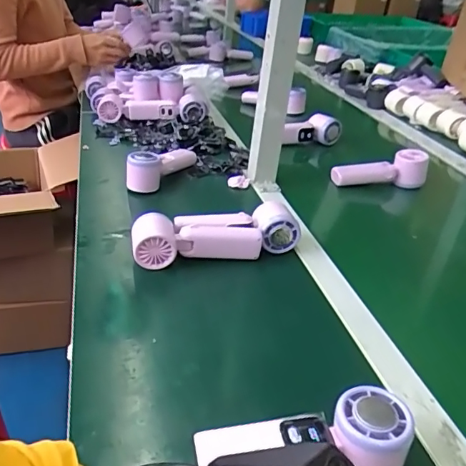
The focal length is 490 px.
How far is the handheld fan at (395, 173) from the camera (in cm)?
88.7
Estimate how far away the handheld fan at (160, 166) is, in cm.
86.6
